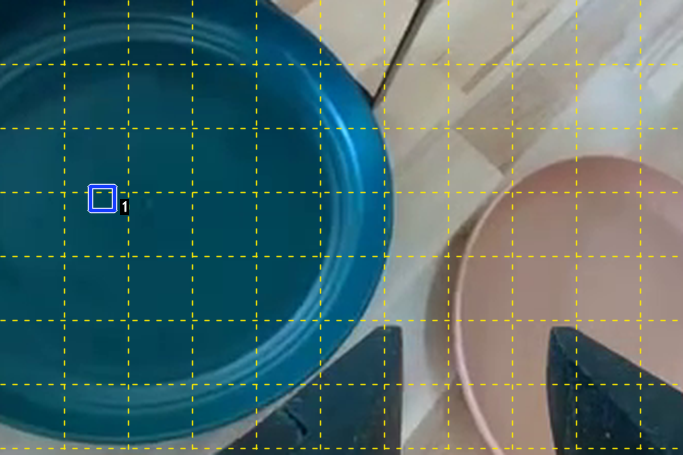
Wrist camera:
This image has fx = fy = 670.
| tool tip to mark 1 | 21.9 cm |
